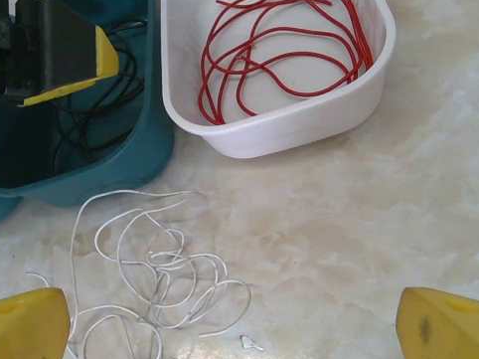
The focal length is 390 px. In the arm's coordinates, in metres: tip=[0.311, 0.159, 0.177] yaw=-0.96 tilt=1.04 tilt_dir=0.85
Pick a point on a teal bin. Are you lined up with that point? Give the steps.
Teal bin: pixel (22, 168)
Spot straight below the gripper: (338, 358)
Offset right in the picture ≈ -0.257 m
Offset up in the picture ≈ 0.161 m
Picture right, in the arm's axes = (cos(yaw), sin(yaw)) = (cos(-0.96), sin(-0.96)) = (0.574, -0.819)
Picture up, in the arm's axes = (-sin(yaw), cos(yaw)) = (0.819, 0.574)
Move = offset right · picture right + offset up · picture up = -0.257 · (0.574, -0.819) + 0.161 · (0.819, 0.574) = (-0.016, 0.303) m
Goal = tip + move = (0.311, 0.159) + (-0.016, 0.303) = (0.295, 0.462) m
Length of the move = √((-0.016)² + 0.303²) = 0.303 m
Lined up (within 0.02 m)? 0.303 ≥ 0.02, so no
